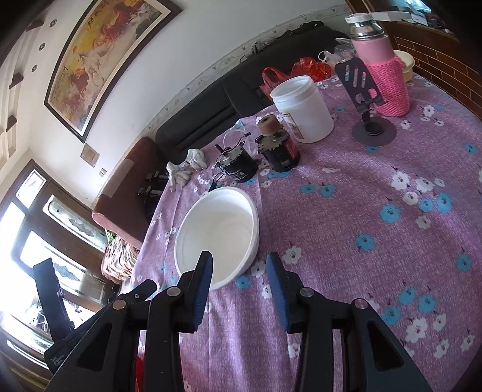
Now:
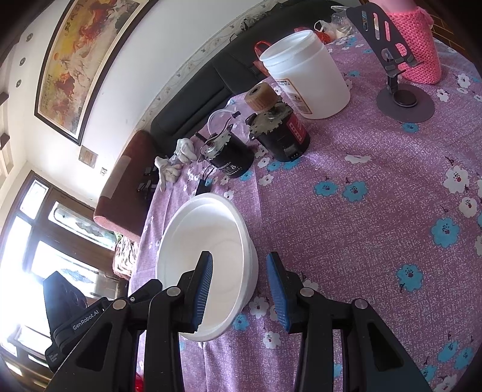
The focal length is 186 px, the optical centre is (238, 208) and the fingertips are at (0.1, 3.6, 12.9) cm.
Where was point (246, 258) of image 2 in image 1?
[254, 233]
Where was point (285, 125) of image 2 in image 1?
[283, 146]
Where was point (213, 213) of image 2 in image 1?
[229, 201]
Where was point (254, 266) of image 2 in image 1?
[257, 239]
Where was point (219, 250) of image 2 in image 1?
[228, 231]
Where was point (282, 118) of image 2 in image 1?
[282, 141]
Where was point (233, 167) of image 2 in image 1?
[241, 174]
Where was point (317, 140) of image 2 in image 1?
[305, 157]
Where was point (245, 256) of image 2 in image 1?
[254, 231]
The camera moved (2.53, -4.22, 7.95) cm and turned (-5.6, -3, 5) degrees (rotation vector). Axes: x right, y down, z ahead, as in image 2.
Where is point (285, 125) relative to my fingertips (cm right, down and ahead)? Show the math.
Same point in image 1: (283, 146)
Lens distortion: small
Without the rotation = (283, 146) rotated by (5.6, 3, -5) degrees = (289, 120)
Parallax in y = 120 - 125 = -5 px, too small to triangulate
Depth ≈ 18.1 cm
Right of the camera ≈ 5.1 cm
Down from the camera ≈ -8.9 cm
Offset = (right, down, depth) - fingertips = (5.1, -8.9, 18.1) - (0.1, 3.6, 12.9) = (5.0, -12.5, 5.2) cm
Between the fingers? no
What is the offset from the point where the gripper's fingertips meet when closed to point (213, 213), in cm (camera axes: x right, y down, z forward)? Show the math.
Same point in image 1: (229, 201)
Lens distortion: small
Without the rotation = (229, 201) rotated by (5.6, 3, -5) degrees = (237, 183)
Parallax in y = 183 - 213 = -30 px
Pixels from centre = 183 - 208 = -25 px
Depth = (focal length × move down - pixels from centre × move ahead) / parallax = (186 × (-4.22) - (-25) × 7.95) / (-30) = (-784.92 - (-198.75)) / (-30) = -586.17 / (-30) = 19.5 cm
Right of the camera = (x - centre x) × depth / focal length = (213 - 238) × 19.5 / 186 = -2.6 cm
Down from the camera = (y - centre y) × depth / focal length = (213 - 208) × 19.5 / 186 = 0.5 cm
Offset = (right, down, depth) - fingertips = (-2.6, 0.5, 19.5) - (0.1, 3.6, 12.9) = (-2.7, -3.1, 6.6) cm
Between the fingers? no
